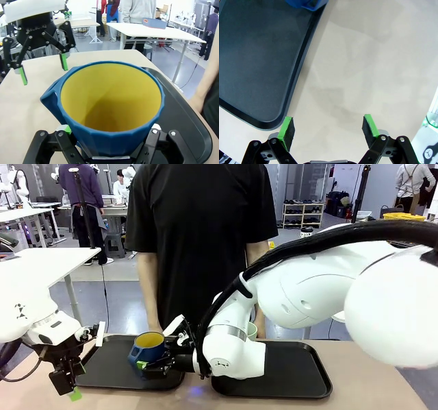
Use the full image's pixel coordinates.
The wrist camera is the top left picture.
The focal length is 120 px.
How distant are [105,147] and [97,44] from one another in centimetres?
322.4

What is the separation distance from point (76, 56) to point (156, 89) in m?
0.449

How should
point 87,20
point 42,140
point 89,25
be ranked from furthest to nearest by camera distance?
point 87,20 → point 89,25 → point 42,140

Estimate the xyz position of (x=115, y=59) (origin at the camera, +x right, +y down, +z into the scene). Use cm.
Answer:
(2.4, -10.0, 48.0)

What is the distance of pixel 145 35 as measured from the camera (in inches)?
36.24

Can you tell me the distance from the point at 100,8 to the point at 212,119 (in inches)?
147.93

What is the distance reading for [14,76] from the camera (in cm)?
36.5

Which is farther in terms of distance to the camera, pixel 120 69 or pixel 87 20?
pixel 87 20

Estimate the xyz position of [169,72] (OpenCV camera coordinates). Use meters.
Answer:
(1.160, -0.241, 2.221)

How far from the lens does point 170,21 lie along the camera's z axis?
10.954 ft

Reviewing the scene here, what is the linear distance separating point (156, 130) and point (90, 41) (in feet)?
11.530

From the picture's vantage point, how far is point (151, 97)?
10.2cm

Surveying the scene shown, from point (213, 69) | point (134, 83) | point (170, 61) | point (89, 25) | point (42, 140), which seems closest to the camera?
point (42, 140)

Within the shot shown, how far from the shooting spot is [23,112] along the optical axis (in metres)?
0.246

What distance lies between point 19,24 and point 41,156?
0.212 m

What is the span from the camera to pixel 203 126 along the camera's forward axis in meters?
0.216

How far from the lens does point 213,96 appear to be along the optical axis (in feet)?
0.877

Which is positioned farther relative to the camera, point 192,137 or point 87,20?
point 87,20

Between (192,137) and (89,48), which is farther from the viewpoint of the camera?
(89,48)

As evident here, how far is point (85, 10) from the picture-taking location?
3083mm

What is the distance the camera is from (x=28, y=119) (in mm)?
233

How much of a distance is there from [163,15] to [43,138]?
4373mm

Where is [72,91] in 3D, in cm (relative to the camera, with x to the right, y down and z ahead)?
(-3.3, 0.6, 10.6)
